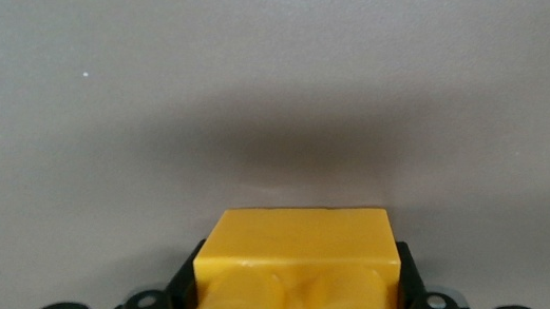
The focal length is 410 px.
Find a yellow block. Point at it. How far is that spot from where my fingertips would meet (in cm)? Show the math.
Where the fingertips would meet: at (303, 259), depth ≈ 16.4 cm
Yellow block: at (289, 278), depth ≈ 12.2 cm
Forward = object depth - fingertip depth = 12.2 - 16.4 = -4.2 cm
Right of the fingertips ≈ -0.2 cm
Down from the fingertips ≈ -1.0 cm
Total distance = sqrt(forward^2 + right^2 + down^2) = sqrt((-4.2)^2 + (-0.2)^2 + (-1.0)^2) = 4.3 cm
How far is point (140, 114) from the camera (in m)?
0.150
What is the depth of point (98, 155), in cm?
15.2
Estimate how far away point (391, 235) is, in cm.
13.8
